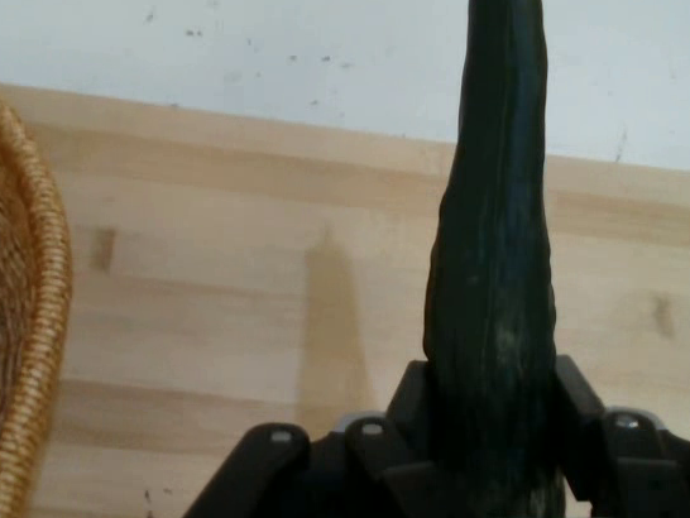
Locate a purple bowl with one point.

Purple bowl not visible

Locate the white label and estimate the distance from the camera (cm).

Not visible

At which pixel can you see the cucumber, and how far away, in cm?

[493, 306], 17 cm

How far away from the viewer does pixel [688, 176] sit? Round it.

39 cm

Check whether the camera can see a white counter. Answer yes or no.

Yes

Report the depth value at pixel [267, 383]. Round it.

32 cm

